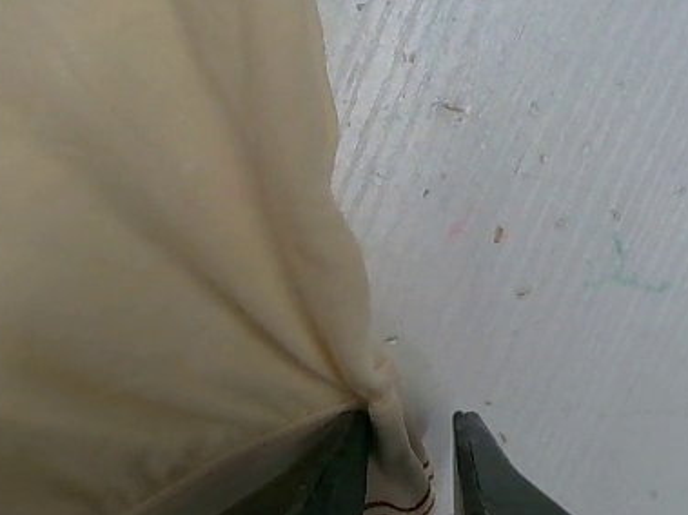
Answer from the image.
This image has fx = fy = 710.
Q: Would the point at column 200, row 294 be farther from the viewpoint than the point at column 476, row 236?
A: no
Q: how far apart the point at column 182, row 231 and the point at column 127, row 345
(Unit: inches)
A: 0.9
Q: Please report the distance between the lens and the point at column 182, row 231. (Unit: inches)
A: 5.0
